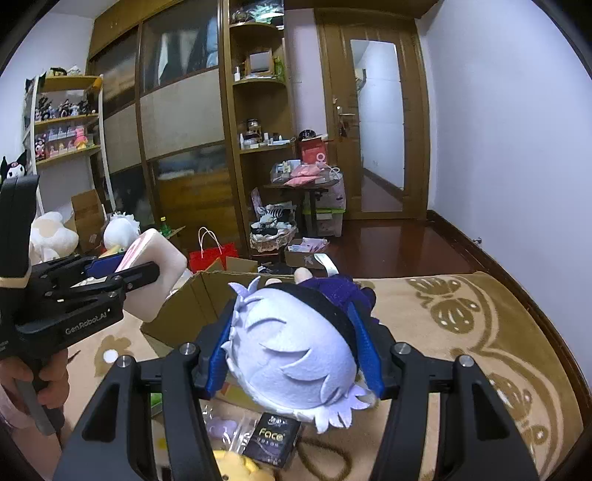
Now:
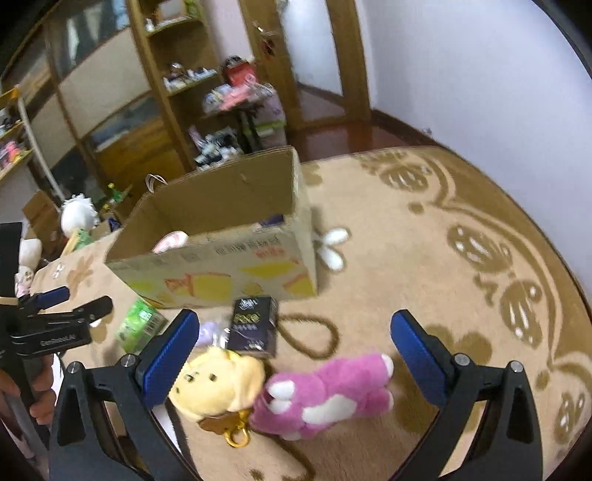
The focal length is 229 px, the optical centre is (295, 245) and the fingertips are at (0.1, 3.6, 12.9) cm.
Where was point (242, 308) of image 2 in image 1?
[270, 424]
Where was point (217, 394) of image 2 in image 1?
out of view
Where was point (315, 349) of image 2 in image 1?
[326, 475]
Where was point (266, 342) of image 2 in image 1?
[284, 462]
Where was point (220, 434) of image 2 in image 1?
out of view
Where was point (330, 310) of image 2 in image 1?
[350, 444]
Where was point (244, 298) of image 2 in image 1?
[274, 414]
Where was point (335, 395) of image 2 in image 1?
out of view
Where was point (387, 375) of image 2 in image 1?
out of view
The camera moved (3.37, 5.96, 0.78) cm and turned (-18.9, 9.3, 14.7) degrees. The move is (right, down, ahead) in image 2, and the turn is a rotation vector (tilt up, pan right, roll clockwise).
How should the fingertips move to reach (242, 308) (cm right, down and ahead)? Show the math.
Match in image 1: (270, 424)
Lens distortion: too large to triangulate
Depth by eye ≈ 23.1 cm
Right of the camera ≈ -5.5 cm
Down from the camera ≈ 6.7 cm
Offset = (right, down, depth) - fingertips = (-5.5, 6.7, 23.1) - (0.1, 3.6, 12.9) = (-5.6, 3.1, 10.2) cm
Would the fingertips close on that exact spot? no
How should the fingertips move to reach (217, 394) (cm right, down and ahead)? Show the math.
Match in image 1: out of view, so can't triangulate
Depth by eye ≈ 15.3 cm
Right of the camera ≈ -6.5 cm
Down from the camera ≈ 12.5 cm
Offset = (right, down, depth) - fingertips = (-6.5, 12.5, 15.3) - (0.1, 3.6, 12.9) = (-6.6, 8.9, 2.4) cm
Would the fingertips close on that exact spot? no
